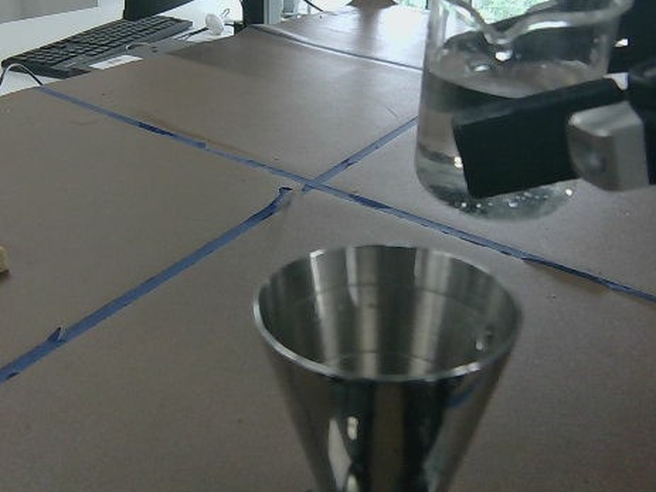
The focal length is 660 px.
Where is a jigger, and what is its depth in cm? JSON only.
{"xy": [390, 340], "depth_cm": 15.0}
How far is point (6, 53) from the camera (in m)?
1.249
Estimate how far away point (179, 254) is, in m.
0.474
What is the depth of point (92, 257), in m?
0.464
